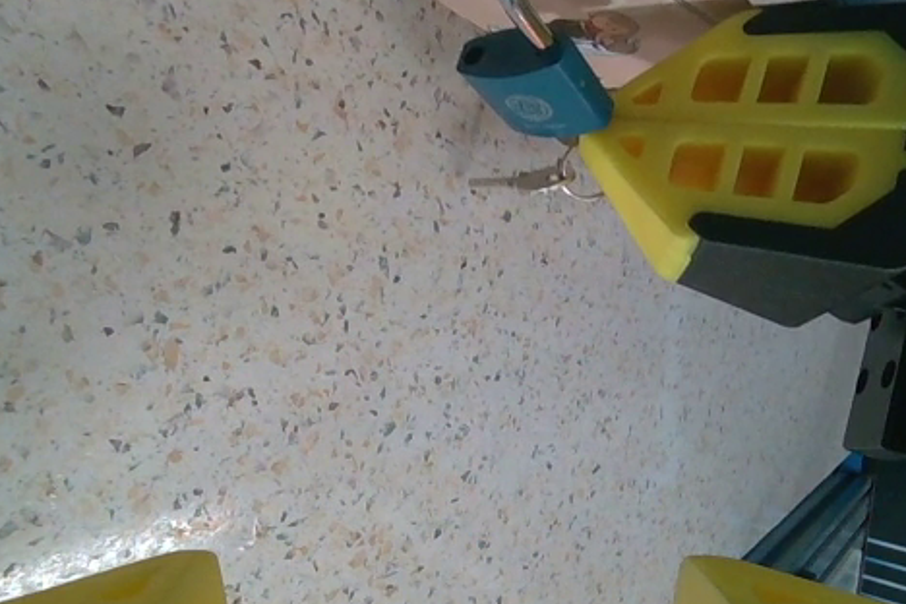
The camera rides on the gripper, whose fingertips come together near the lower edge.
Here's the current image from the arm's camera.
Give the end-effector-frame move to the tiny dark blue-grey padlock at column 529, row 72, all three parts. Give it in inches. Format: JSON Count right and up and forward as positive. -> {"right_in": 0.6, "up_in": 1.9, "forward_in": 3.2}
